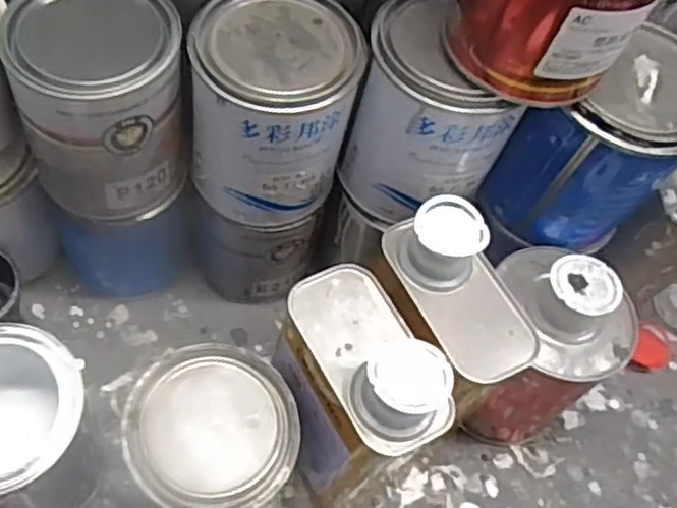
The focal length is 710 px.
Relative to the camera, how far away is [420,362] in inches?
15.67

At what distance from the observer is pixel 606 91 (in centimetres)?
45.4

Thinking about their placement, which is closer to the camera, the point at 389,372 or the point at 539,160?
the point at 389,372

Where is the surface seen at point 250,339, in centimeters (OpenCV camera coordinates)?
(-7.7, 7.3, 61.3)

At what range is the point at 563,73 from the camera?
40.6 cm

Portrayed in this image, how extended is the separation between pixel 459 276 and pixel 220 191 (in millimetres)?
177

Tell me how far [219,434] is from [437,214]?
7.50 inches

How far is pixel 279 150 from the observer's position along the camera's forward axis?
44.2 centimetres

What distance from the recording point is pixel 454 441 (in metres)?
0.609

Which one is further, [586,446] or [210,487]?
[586,446]

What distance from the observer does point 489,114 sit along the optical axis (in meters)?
0.438

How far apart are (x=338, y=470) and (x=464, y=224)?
0.229 m

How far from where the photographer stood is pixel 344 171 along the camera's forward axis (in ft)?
1.724

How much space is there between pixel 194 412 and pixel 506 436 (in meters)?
0.287

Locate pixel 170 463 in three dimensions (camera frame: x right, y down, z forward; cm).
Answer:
(-10.1, 12.5, 42.3)

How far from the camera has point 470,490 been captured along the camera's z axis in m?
0.589

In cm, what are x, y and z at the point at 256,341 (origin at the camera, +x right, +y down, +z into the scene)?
(-7.2, 7.5, 61.4)

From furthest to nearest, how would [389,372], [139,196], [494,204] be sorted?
[494,204] > [139,196] > [389,372]

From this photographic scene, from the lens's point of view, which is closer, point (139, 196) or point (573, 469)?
point (139, 196)

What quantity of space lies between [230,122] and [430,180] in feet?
0.466

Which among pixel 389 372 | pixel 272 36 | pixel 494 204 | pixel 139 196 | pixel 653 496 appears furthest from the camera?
pixel 653 496

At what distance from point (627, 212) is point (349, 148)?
198 mm

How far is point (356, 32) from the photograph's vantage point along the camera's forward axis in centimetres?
44.7
